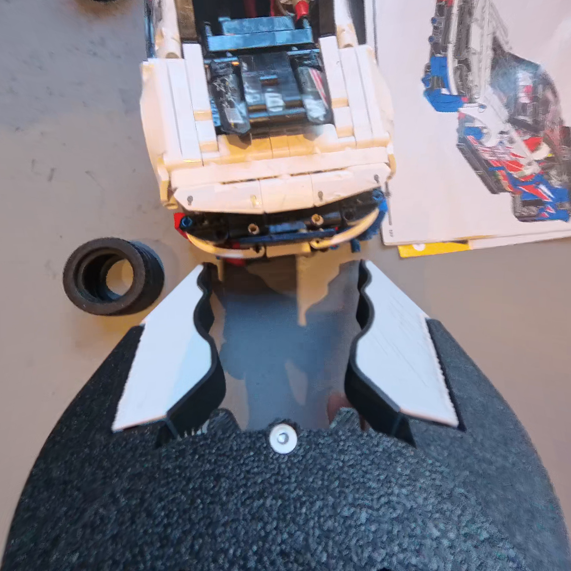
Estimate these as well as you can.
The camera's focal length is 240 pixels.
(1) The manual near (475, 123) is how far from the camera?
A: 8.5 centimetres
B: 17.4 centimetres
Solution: B
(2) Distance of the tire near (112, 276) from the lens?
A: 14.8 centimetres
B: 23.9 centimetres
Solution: A
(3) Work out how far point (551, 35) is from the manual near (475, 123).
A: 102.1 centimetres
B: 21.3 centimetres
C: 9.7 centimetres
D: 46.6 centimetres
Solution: C
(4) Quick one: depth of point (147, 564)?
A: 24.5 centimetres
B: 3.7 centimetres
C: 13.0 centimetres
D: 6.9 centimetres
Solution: B
